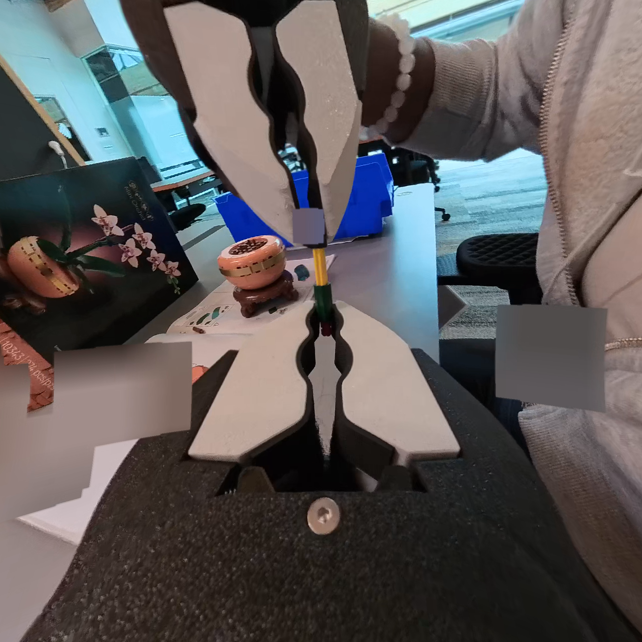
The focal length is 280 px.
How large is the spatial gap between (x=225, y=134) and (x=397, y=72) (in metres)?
0.20

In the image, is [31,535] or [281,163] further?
[31,535]

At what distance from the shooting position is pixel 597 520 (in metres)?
0.15

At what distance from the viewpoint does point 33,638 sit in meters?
0.04

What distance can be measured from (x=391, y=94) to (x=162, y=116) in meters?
5.99

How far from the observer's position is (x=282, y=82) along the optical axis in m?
0.12

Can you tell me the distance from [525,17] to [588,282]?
8.71 inches

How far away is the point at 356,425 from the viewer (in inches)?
2.73

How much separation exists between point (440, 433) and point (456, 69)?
0.990ft

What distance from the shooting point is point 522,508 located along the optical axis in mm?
53

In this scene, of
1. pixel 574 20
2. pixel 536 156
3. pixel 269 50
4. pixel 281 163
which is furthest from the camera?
pixel 536 156

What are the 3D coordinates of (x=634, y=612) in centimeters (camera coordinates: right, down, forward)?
(16.7, 15.6, 14.5)

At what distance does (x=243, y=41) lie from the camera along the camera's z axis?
103 mm

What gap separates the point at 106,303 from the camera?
1.117ft

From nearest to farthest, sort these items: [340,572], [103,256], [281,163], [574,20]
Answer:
[340,572]
[281,163]
[574,20]
[103,256]

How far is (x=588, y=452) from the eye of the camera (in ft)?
0.53

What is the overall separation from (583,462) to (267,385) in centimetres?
20.3

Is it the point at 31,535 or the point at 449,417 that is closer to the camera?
the point at 449,417

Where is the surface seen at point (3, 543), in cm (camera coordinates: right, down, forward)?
(-19.8, 14.0, 17.5)

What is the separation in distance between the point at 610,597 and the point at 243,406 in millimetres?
245

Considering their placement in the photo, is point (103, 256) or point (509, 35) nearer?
point (509, 35)

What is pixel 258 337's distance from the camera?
0.336 feet

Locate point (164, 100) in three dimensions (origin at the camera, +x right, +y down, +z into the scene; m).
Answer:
(-2.527, -3.561, 4.576)
